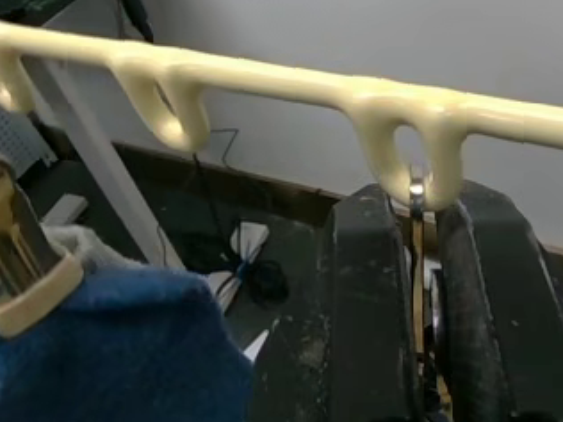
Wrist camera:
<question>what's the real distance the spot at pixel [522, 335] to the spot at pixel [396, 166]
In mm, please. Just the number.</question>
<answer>32</answer>
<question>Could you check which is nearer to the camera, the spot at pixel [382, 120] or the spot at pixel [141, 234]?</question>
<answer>spot at pixel [382, 120]</answer>
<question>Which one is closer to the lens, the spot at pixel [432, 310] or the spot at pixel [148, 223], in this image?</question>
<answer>spot at pixel [432, 310]</answer>
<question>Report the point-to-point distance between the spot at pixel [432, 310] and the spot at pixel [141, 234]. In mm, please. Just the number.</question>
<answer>1104</answer>
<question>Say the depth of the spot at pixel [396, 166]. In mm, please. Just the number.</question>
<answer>91</answer>
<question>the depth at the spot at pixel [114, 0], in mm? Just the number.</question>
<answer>1082</answer>
